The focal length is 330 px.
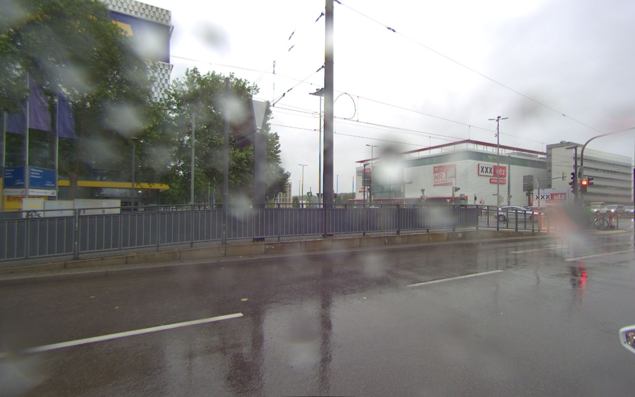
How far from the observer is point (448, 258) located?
12.1 metres

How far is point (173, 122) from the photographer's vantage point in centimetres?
3668

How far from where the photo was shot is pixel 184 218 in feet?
24.0

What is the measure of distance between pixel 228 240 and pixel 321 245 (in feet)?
8.31

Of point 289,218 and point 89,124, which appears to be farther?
point 89,124

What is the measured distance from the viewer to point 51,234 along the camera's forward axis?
6.13m

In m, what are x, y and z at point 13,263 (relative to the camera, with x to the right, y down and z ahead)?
(-5.44, 1.06, 5.79)

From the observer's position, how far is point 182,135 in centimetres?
4150

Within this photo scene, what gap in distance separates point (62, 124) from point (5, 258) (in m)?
28.2

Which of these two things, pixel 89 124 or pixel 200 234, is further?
pixel 89 124

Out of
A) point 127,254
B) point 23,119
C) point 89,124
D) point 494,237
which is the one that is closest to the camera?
point 127,254

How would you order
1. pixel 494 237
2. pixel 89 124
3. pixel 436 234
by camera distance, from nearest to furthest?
pixel 436 234, pixel 494 237, pixel 89 124

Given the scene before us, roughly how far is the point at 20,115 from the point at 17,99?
3.94 feet

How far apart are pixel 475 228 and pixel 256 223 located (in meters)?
8.87

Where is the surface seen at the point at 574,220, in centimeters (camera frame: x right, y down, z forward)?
(1380, 101, 1764)

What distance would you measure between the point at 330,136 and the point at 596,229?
17.7 m

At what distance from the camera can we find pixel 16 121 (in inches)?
1030

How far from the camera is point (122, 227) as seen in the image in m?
6.70

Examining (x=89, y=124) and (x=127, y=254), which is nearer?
(x=127, y=254)

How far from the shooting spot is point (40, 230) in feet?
19.8

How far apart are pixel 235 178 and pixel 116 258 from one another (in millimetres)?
29133

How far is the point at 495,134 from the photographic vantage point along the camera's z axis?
48690 millimetres

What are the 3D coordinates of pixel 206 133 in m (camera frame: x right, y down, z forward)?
(-11.97, -6.84, 34.25)
